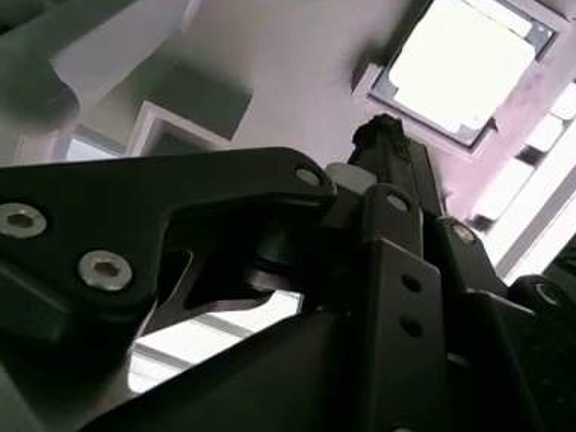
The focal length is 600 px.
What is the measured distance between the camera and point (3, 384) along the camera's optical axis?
0.074 meters

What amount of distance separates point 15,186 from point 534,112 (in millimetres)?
207

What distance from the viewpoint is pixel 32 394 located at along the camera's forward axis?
2.84 inches

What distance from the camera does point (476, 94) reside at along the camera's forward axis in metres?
0.217

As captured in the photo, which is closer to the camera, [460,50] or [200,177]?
[200,177]

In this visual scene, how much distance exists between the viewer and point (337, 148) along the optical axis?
0.839 feet

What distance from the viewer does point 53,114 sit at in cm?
10.9

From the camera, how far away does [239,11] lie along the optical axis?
22.9cm

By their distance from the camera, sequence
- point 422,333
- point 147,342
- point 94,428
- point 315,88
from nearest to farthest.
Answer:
1. point 94,428
2. point 422,333
3. point 315,88
4. point 147,342

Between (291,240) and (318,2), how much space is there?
14.0 centimetres

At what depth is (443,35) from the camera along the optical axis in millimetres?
207

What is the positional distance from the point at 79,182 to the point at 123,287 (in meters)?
0.021

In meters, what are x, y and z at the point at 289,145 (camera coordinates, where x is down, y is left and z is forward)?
(-0.030, -0.001, 0.257)

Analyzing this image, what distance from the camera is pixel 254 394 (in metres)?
0.074

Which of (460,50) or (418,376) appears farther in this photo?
(460,50)

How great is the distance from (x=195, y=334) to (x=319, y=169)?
0.232 meters

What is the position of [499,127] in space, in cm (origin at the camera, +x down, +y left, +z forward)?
(-3.7, -8.7, 23.9)

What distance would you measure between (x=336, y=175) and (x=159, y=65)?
0.135m

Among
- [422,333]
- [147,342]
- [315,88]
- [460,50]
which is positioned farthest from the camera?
[147,342]

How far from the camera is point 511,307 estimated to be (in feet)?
0.329

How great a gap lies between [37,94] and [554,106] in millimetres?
202

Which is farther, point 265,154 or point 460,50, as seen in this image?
point 460,50

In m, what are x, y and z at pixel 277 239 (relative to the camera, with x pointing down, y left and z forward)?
(0.004, 0.002, 0.112)
